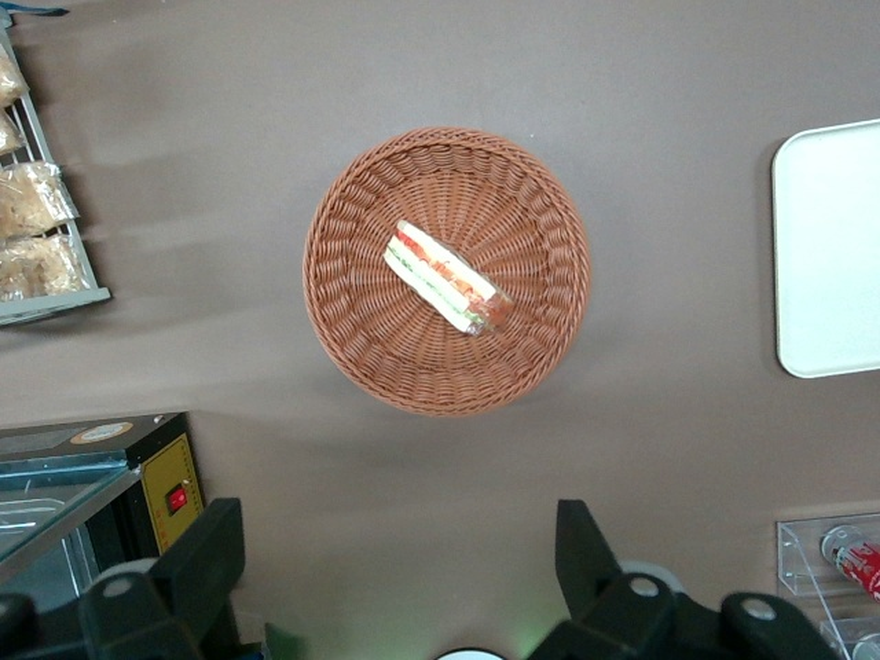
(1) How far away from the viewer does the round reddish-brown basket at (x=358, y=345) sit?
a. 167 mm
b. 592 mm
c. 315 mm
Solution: b
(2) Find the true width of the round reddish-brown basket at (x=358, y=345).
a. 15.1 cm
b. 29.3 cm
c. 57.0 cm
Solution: b
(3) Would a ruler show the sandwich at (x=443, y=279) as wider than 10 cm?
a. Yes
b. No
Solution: b
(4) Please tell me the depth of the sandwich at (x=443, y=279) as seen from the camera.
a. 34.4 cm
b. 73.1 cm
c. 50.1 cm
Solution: c
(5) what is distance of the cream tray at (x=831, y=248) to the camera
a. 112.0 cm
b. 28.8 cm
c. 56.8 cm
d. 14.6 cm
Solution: c
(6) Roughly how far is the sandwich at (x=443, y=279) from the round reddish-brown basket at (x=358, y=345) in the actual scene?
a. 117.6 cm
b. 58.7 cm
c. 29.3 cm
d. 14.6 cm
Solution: d
